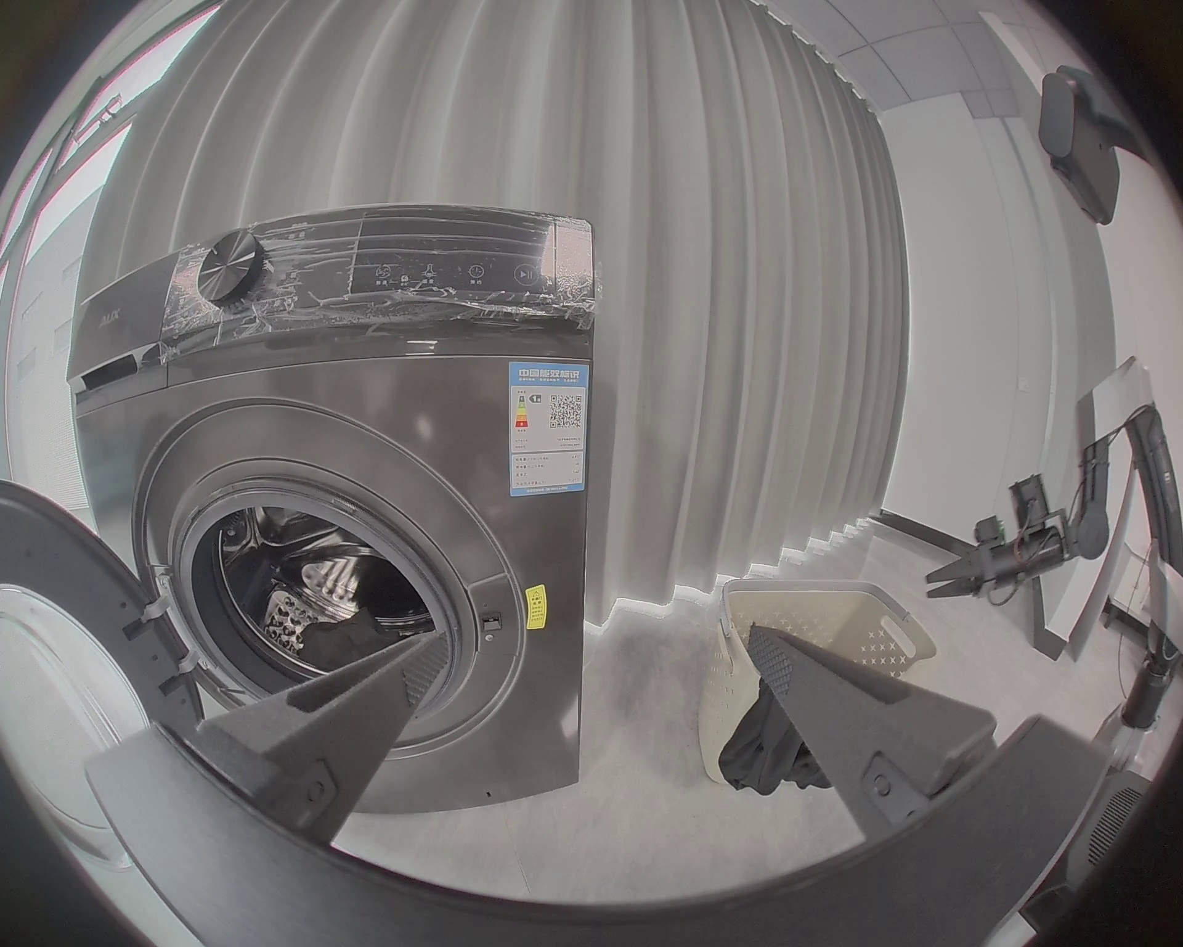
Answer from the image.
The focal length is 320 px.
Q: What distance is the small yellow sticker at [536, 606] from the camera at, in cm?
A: 30.6
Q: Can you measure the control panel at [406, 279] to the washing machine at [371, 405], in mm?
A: 96
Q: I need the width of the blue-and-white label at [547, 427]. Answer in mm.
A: 65
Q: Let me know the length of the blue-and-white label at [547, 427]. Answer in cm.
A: 11.0
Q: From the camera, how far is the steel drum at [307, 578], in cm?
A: 47.2
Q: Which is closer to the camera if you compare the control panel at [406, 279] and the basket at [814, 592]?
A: control panel
